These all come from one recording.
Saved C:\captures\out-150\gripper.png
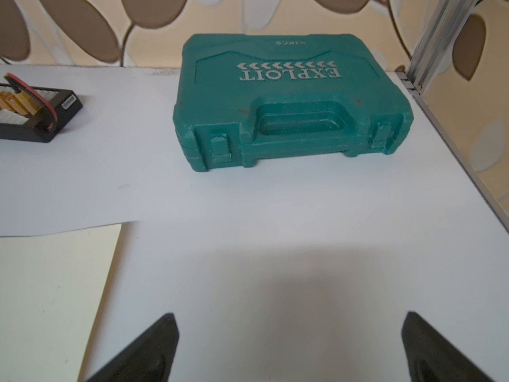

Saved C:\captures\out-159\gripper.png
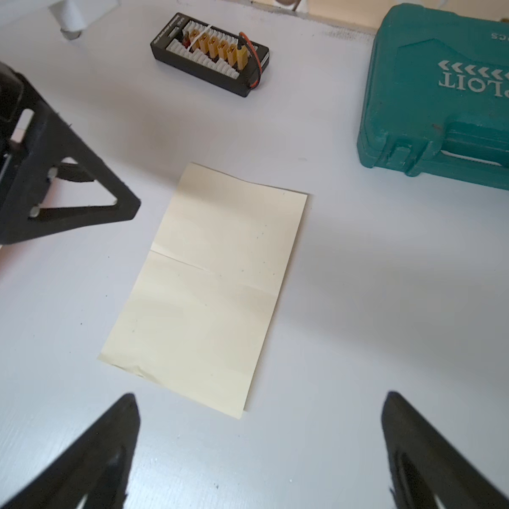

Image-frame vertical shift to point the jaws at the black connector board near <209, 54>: up
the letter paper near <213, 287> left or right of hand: left
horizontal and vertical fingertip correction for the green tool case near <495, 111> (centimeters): right 23.0, up 7.8
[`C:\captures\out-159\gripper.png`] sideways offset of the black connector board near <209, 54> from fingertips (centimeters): left 6.3
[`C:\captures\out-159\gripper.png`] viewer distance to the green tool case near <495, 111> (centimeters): 27.5
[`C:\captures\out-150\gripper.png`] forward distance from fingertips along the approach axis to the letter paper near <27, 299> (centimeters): 4.9
